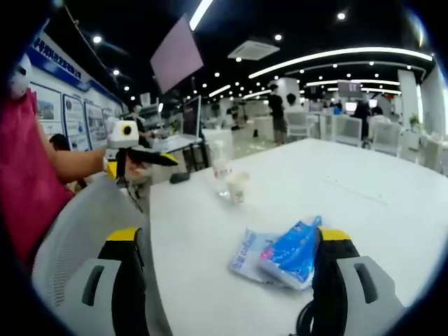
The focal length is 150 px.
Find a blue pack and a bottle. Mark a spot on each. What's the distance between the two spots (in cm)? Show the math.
Blue pack: at (287, 259), depth ≈ 17.9 cm
Bottle: at (220, 164), depth ≈ 45.1 cm
Gap in the image plane ≈ 18.4 cm
Depth gap = 45.1 - 17.9 = 27.2 cm
Straight-line distance = √(gap in the image plane² + depth gap²) = √(18.4² + 27.2²) = 32.8 cm
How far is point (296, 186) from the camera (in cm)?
45.8
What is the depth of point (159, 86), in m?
0.978
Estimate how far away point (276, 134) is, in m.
3.751
